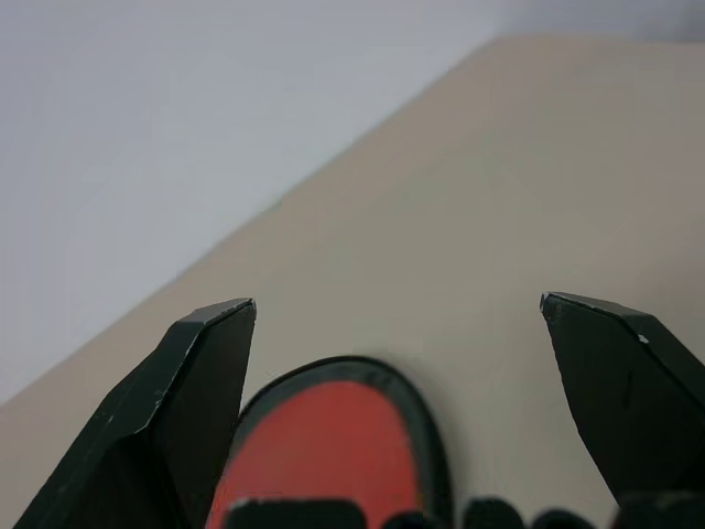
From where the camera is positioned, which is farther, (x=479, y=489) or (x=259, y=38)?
(x=259, y=38)

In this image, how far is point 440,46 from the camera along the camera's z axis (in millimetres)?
488

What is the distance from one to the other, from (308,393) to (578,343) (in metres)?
0.210

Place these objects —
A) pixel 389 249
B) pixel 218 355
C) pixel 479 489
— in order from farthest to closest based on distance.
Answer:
pixel 389 249
pixel 479 489
pixel 218 355

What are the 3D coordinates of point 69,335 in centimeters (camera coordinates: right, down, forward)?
(-40.5, 10.4, 62.9)

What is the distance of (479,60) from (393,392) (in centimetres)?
43.0

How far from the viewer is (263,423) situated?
11.03 inches

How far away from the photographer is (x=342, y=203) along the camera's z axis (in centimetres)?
45.6

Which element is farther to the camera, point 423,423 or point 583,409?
point 423,423

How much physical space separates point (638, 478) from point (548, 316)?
1.53 inches

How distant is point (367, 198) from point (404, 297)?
16.0cm

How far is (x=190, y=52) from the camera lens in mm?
451

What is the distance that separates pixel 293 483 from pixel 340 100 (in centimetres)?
40.8

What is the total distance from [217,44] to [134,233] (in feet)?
0.837

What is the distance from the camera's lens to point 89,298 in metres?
0.598

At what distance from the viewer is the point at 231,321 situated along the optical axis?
0.087 meters

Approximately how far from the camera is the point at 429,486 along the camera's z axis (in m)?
0.191

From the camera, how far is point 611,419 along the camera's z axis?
77 mm

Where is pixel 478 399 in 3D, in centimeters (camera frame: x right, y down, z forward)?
(6.5, 6.7, 21.4)

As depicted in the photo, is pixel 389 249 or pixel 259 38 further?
pixel 259 38

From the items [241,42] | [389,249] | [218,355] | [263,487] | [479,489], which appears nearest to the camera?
[218,355]

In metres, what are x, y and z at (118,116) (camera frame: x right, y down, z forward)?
(-0.251, -0.163, 0.474)

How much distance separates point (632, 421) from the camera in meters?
0.071
